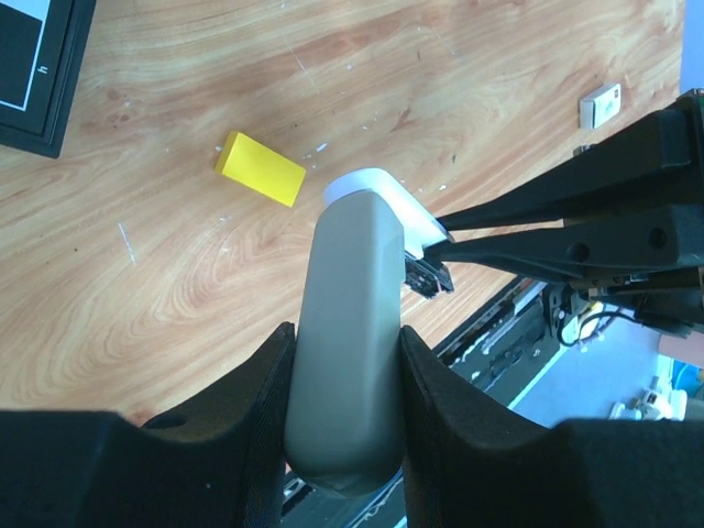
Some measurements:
Hey, which is nearer the camera, the stapler located at (348,265) or the small white box located at (601,107)? -> The stapler.
If I'm looking through this camera, how far away is the spot at pixel (197,385) (m)? Roughly is fine. -> 0.29 m.
So how far away from us is the spot at pixel (328,267) in this picture (m)? Roughly is fine. -> 0.14 m.
which is deeper the spot at pixel (540,78) or the spot at pixel (510,218) -> The spot at pixel (540,78).
Give me the direct distance from the spot at pixel (604,234) to the spot at pixel (328,267). Measure in m. Roughly is fine. -> 0.12 m.
